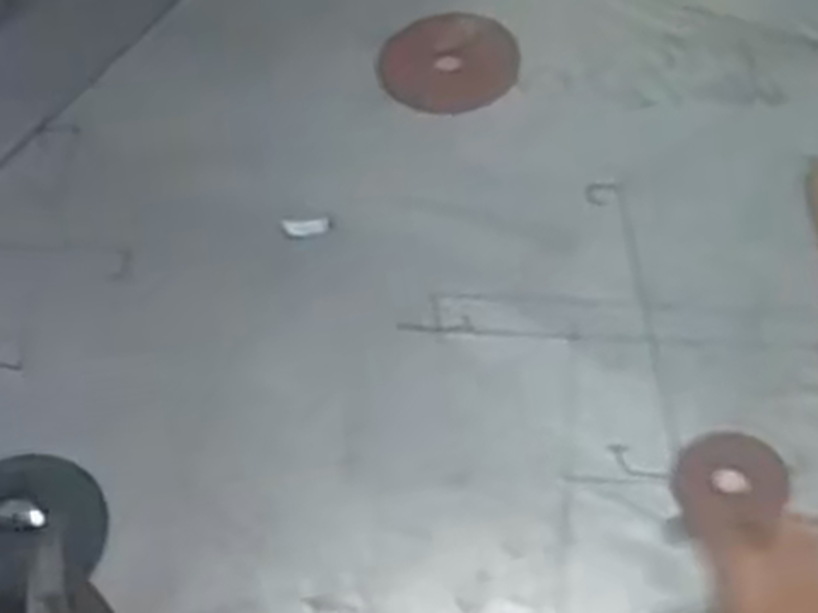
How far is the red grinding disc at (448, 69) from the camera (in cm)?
94.4
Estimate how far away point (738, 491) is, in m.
0.74
